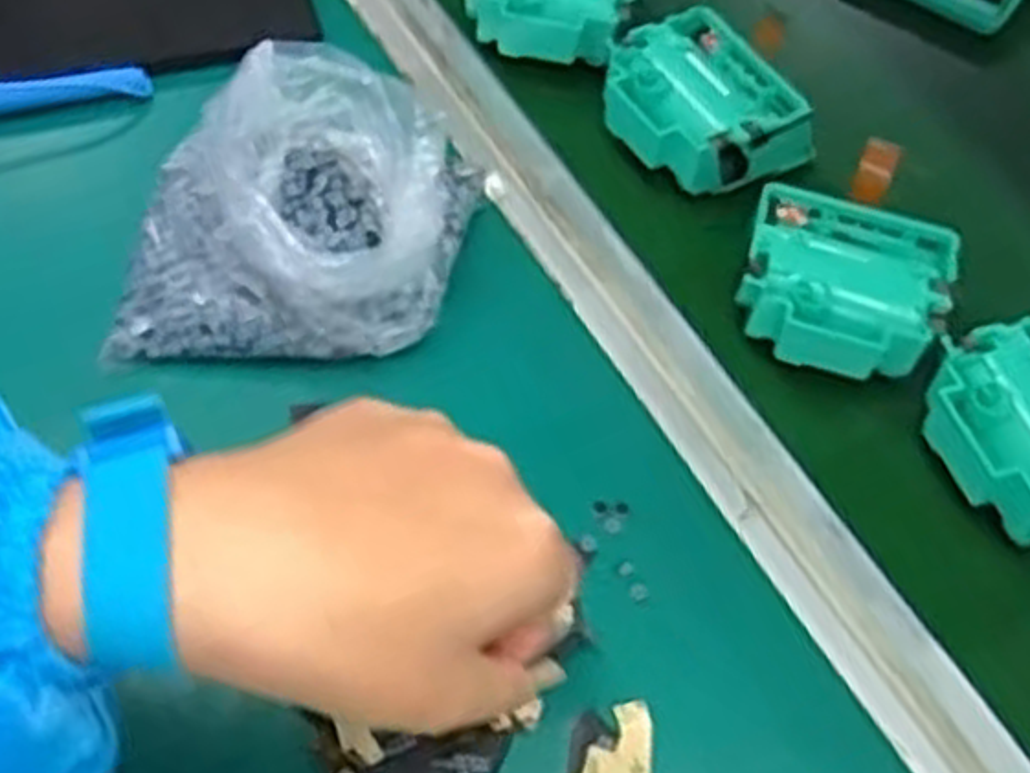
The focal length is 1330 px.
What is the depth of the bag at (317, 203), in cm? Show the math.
Edge pixels: (149, 203), (480, 203)
Real span ≈ 12.9 cm
Span in the image = 480 - 149 = 331 px
Distance from the camera = focal length · real span / span in the image = 1330 · 12.9 / 331 = 51.8 cm
